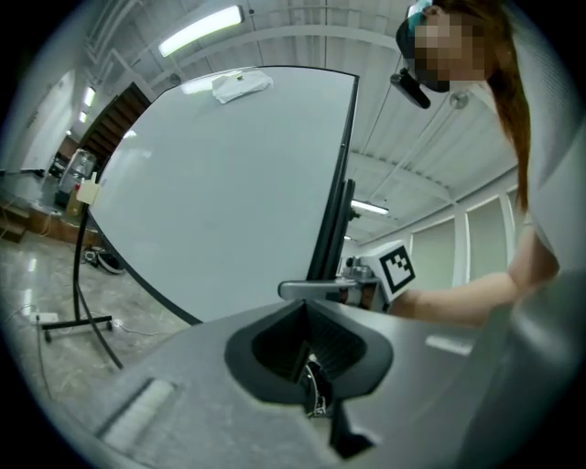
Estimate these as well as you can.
### What's the camera depth reading for the spot at (380, 132)?
1) 138.7cm 2) 70.8cm 3) 271.6cm
1)

### At what distance from the camera does the spot at (225, 136) appear?
1) 25.2cm 2) 48.9cm 3) 95.1cm 4) 12.9cm
1)

### Distance of the spot at (202, 252) relative to the spot at (386, 187)?
1) 157.0cm 2) 83.8cm 3) 294.3cm
3)

### The spot at (311, 197) to the spot at (403, 198), how far?
1) 186.9cm 2) 315.9cm 3) 533.9cm
2)

### How far from the camera would you say the spot at (313, 131) is?
1) 14.4cm 2) 43.1cm 3) 24.9cm 4) 74.6cm
3)

### Find the distance between the spot at (403, 198) and the camera.
1) 699.9cm 2) 410.3cm 3) 240.6cm 4) 1193.6cm
3)

